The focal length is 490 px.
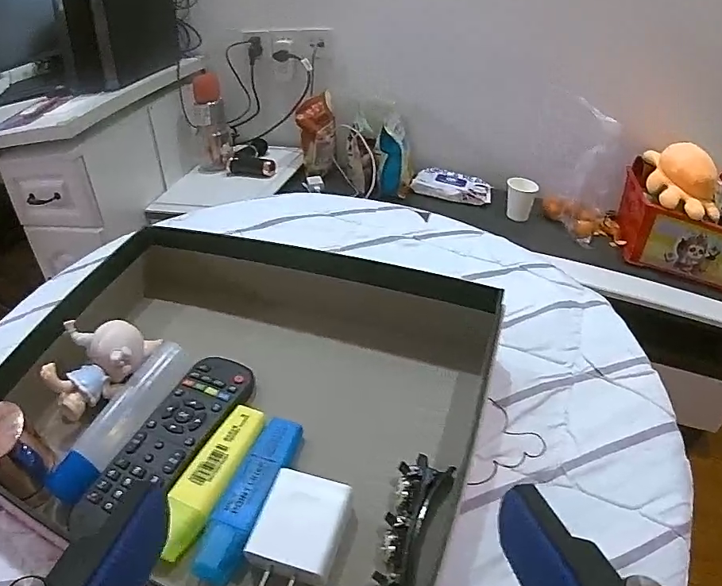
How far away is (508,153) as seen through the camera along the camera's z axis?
117.4cm

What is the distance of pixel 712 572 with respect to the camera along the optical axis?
31.06 inches

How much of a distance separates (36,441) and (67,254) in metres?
0.993

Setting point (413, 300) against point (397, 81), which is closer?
point (413, 300)

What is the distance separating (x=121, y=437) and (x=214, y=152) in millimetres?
1092

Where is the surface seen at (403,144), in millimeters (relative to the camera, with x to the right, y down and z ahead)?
(103, -359, 1145)

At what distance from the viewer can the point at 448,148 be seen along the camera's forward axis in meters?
1.216

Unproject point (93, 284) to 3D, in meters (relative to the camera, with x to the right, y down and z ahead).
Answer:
(-0.195, -0.011, 0.322)

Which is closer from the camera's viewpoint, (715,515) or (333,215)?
(333,215)

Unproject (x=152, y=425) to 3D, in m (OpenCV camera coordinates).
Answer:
(-0.124, 0.076, 0.265)

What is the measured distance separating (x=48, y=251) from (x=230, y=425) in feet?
3.542

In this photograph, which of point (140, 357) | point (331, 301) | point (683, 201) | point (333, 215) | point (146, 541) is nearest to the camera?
point (146, 541)

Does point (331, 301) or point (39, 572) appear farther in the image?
point (331, 301)

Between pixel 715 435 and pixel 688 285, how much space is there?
51.4 centimetres

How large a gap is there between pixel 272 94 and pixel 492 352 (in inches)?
46.02

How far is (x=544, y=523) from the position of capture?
0.089 meters

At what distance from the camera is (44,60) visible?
1192mm

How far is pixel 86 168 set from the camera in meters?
0.894

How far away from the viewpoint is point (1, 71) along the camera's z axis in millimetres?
1184

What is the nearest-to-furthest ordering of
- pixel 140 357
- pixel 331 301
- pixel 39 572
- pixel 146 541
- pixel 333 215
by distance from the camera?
pixel 146 541, pixel 39 572, pixel 140 357, pixel 331 301, pixel 333 215

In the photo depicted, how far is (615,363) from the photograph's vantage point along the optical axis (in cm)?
32.9

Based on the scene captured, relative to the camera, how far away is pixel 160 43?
107.6 centimetres

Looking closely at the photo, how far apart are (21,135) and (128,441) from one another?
95.1 cm
